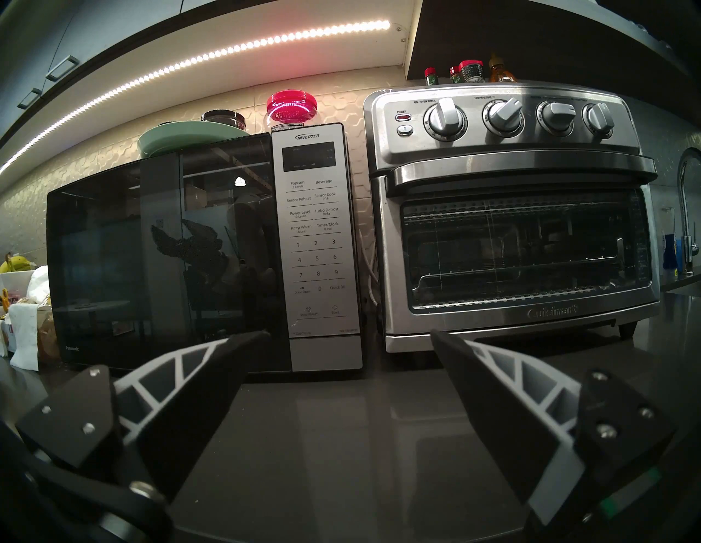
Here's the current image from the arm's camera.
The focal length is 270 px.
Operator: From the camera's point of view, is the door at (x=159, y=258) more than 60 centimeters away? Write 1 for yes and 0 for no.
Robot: 0
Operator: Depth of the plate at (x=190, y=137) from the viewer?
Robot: 30.7 centimeters
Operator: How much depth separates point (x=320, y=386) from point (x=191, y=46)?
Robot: 17.1 centimeters
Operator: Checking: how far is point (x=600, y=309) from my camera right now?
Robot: 27.1 centimeters
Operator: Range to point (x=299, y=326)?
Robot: 31.1 centimeters
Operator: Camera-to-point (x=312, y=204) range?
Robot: 30.5 centimeters
